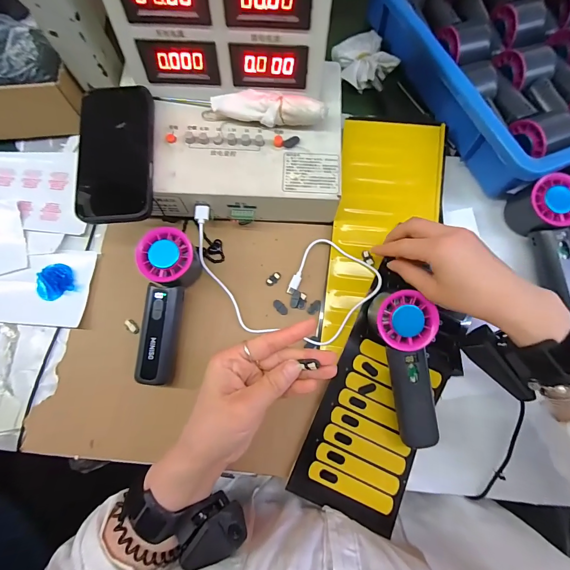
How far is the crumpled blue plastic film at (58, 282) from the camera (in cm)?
37.3
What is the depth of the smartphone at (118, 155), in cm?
34.0
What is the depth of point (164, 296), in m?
0.320
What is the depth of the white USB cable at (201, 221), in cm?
36.9
